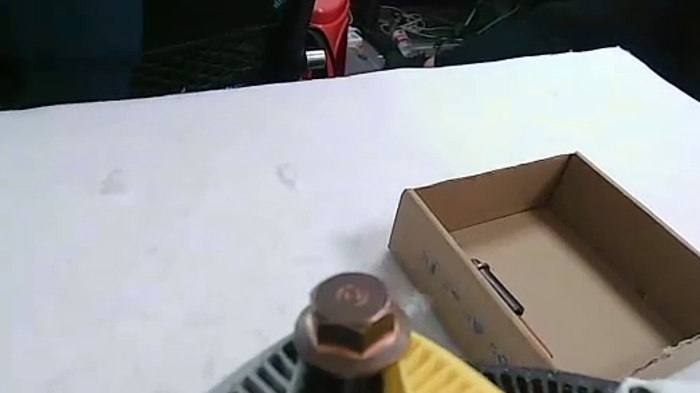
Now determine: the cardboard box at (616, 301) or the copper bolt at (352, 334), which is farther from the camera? The cardboard box.
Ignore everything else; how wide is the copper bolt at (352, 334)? Approx. 1.9 centimetres.
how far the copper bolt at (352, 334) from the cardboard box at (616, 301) Approx. 40.8 centimetres.
